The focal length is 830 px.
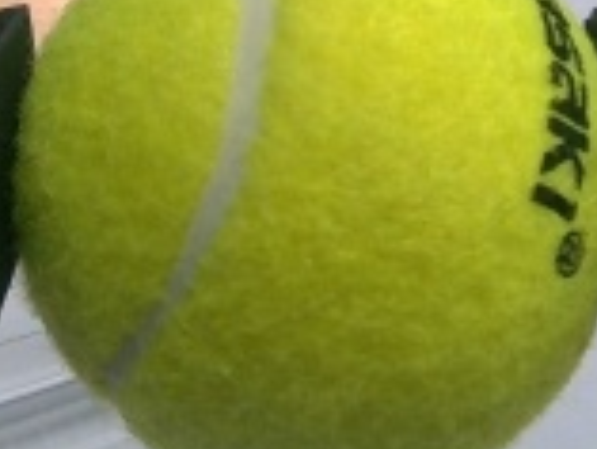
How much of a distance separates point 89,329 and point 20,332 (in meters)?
0.21

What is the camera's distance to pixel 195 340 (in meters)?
0.07

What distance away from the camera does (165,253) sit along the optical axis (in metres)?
0.06

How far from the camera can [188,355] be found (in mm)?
66

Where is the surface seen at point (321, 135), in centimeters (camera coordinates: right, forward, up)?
(0.2, 5.9, 0.6)

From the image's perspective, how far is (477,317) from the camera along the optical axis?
6.3cm

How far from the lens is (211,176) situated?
0.197ft

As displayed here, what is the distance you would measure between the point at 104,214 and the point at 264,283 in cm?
1.5

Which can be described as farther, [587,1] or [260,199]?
[587,1]

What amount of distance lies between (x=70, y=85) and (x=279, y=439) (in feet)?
0.11

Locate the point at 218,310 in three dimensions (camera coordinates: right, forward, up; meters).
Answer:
(-0.006, 0.063, -0.006)

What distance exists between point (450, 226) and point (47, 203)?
0.04 metres

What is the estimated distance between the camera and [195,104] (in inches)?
2.38

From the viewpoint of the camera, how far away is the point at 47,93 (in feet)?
0.25

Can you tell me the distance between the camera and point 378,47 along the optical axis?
0.197ft

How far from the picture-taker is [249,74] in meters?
0.06

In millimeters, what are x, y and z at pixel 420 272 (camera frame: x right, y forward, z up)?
(9, 61, -3)

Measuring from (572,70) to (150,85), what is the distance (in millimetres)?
34

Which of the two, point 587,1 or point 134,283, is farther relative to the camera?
point 587,1
